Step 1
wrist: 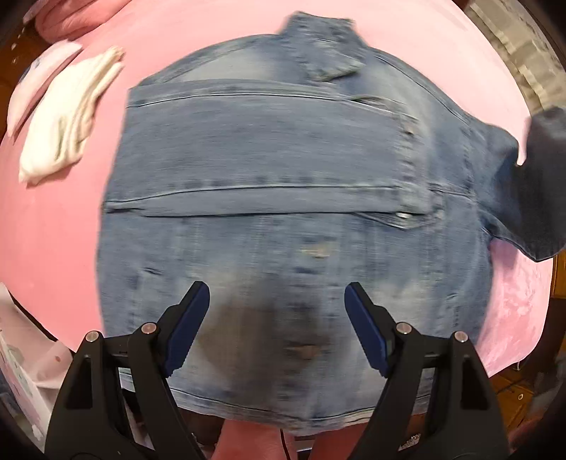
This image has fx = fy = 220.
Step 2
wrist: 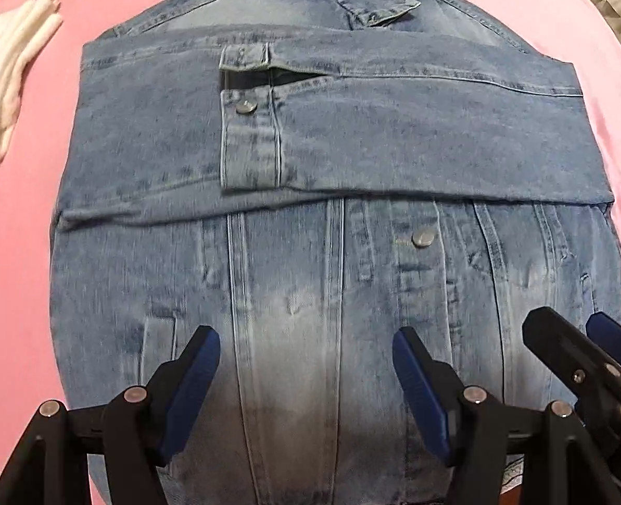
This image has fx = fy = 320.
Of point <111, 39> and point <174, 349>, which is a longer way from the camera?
Point <111, 39>.

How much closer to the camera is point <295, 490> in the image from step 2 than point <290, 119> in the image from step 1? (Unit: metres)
0.041 meters.

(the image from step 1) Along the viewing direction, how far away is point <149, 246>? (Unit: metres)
0.219 meters.

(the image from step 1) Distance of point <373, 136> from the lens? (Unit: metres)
0.237 meters.

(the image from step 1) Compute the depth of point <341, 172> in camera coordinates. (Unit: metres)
0.229 meters.

